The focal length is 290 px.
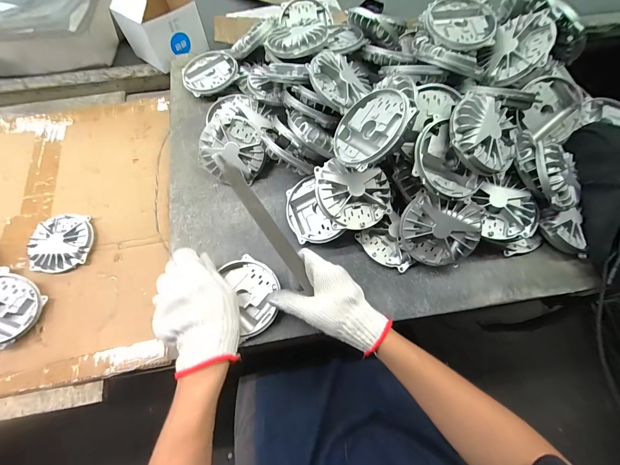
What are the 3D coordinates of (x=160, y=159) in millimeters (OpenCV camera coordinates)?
(-290, -141, 561)

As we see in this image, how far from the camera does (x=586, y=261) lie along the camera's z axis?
1.474 ft

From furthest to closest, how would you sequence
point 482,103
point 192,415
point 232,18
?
point 232,18, point 482,103, point 192,415

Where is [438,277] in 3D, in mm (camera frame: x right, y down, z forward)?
(200, 70, 450)

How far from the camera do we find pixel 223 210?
0.492 m

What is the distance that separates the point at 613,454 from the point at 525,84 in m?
1.452

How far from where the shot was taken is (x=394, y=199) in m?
0.460

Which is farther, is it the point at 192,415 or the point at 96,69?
the point at 96,69

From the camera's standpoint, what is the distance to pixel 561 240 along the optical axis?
435 mm

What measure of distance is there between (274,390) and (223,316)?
0.256 metres

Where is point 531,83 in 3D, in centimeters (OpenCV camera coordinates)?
(36.6, -24.6, 47.5)

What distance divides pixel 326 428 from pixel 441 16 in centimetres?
70.7

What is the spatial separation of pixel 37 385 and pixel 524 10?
0.990 meters

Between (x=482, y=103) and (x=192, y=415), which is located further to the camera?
(x=482, y=103)

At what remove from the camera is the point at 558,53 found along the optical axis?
1.557 ft

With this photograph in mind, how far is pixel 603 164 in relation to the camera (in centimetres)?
46.7

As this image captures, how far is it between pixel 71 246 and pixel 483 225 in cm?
69.3

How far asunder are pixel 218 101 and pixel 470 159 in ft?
1.486

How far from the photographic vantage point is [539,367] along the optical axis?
1.193 meters

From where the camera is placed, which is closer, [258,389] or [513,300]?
[513,300]

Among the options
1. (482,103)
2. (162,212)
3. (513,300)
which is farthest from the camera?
(162,212)

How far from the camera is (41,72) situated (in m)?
0.690

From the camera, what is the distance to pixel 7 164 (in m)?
0.611
